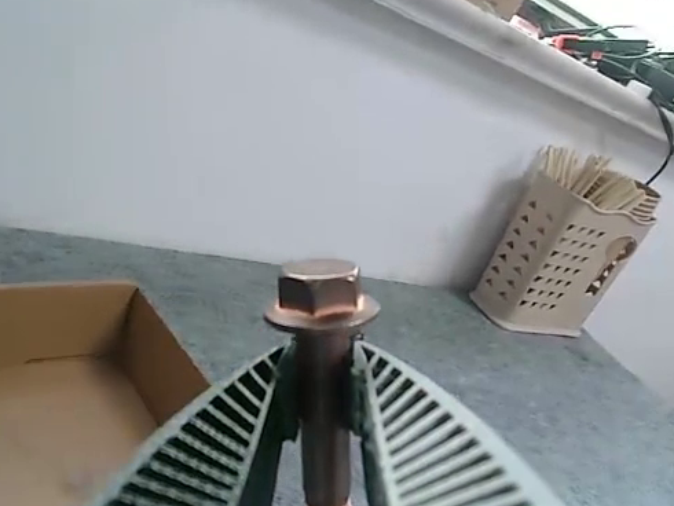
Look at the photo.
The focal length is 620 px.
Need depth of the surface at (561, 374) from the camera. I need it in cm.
Around 61.1 cm.
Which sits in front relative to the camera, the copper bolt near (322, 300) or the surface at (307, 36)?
Pretty sure it's the copper bolt near (322, 300).
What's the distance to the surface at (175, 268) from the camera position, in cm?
It's about 48.8 cm away.
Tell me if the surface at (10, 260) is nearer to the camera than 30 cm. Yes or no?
No.
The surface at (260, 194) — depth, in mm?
I'd say 516 mm.
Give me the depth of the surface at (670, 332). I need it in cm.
It's roughly 87.0 cm from the lens.
